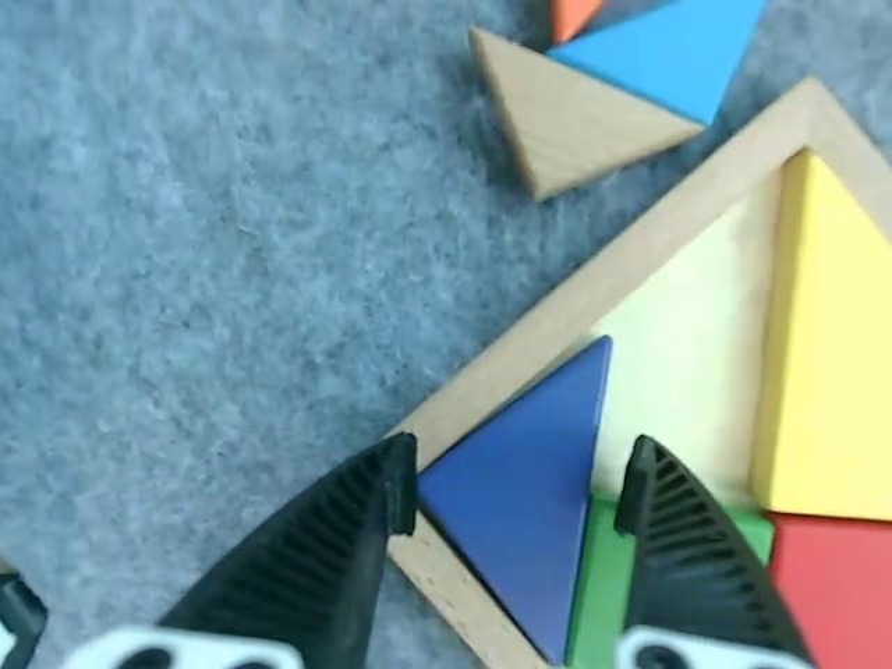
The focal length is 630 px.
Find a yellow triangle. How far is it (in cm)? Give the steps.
Location: (835, 349)
Endpoints: (823, 162), (823, 514)
Span in pixels = 514 - 162 = 352 px
Real span ≈ 6.6 cm
Depth = focal length · real span / span in pixels = 630 · 6.6 / 352 = 11.8 cm
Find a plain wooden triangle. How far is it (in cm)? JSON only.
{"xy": [572, 119], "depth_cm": 11.7}
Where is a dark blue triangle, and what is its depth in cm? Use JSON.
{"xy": [537, 460], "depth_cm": 12.1}
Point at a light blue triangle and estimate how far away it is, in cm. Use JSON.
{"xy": [669, 50], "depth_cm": 11.7}
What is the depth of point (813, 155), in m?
0.117
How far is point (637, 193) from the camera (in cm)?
12.7
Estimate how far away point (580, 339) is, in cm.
12.6
